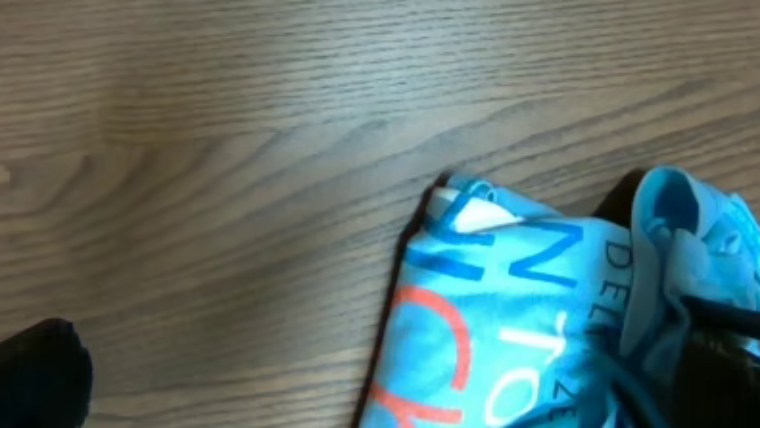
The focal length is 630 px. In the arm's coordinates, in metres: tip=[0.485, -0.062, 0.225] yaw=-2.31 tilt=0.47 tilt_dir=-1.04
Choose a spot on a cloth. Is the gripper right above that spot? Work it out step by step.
Cloth: pixel (538, 323)
Where the gripper would land: (311, 196)
Gap right in the picture ≈ 0.105 m
Gap up in the picture ≈ -0.056 m
Picture right, in the arm's axes = (cos(yaw), sin(yaw)) = (cos(-2.31), sin(-2.31)) = (-0.674, -0.739)
Picture up, in the arm's axes = (-sin(yaw), cos(yaw)) = (0.739, -0.674)
Move = gap right × picture right + gap up × picture up = 0.105 × (-0.674, -0.739) + (-0.056) × (0.739, -0.674) = (-0.112, -0.040) m
Target = tip + move = (0.485, -0.062) + (-0.112, -0.040) = (0.373, -0.102) m
Length of the move = √((-0.112)² + (-0.040)²) = 0.119 m
Lined up (within 0.02 m)? 0.119 ≥ 0.02, so no
